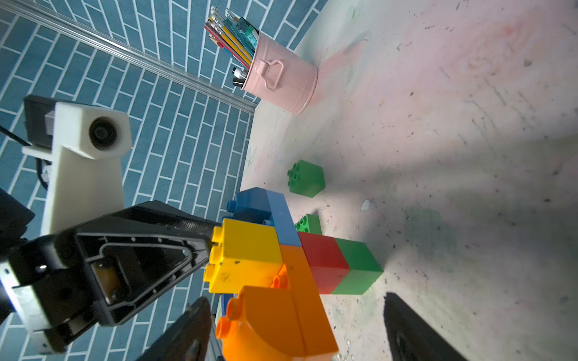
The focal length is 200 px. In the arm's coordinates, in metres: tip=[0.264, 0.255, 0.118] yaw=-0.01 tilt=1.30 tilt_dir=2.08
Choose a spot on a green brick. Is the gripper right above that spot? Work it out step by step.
Green brick: at (355, 265)
Where the gripper would land: (430, 308)
Gap right in the picture: about -0.032 m
Gap up in the picture: about 0.029 m
Picture right, in the arm's axes = (cos(yaw), sin(yaw)) = (cos(-0.01), sin(-0.01)) = (1.000, -0.010)
Picture up, in the arm's axes = (-sin(yaw), cos(yaw)) = (0.010, 1.000)
Move = gap right * picture right + gap up * picture up = -0.032 * (1.000, -0.010) + 0.029 * (0.010, 1.000) = (-0.032, 0.029) m
New position = tip + move = (0.264, 0.255) + (-0.032, 0.029) = (0.232, 0.284) m
Distance to move = sqrt((-0.032)^2 + 0.029^2) = 0.043 m
Lined up (within 0.02 m)? 0.043 >= 0.02, so no
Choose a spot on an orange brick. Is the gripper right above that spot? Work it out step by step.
Orange brick: at (274, 322)
Where the gripper would land: (430, 308)
Gap right in the picture: about -0.008 m
Gap up in the picture: about -0.008 m
Picture right, in the arm's axes = (cos(yaw), sin(yaw)) = (cos(-0.01), sin(-0.01)) = (1.000, -0.010)
Picture up, in the arm's axes = (-sin(yaw), cos(yaw)) = (0.010, 1.000)
Move = gap right * picture right + gap up * picture up = -0.008 * (1.000, -0.010) + (-0.008) * (0.010, 1.000) = (-0.008, -0.008) m
New position = tip + move = (0.264, 0.255) + (-0.008, -0.008) = (0.256, 0.247) m
Distance to move = sqrt((-0.008)^2 + (-0.008)^2) = 0.011 m
Lined up (within 0.02 m)? 0.011 < 0.02, so yes
